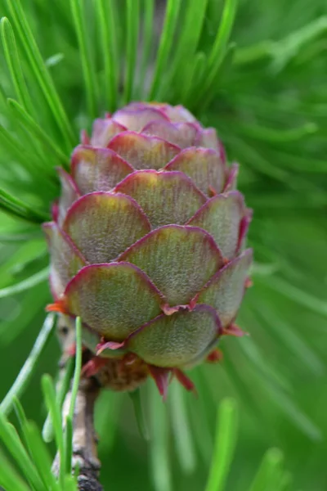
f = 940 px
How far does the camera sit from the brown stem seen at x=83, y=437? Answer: Roughly 93 mm.
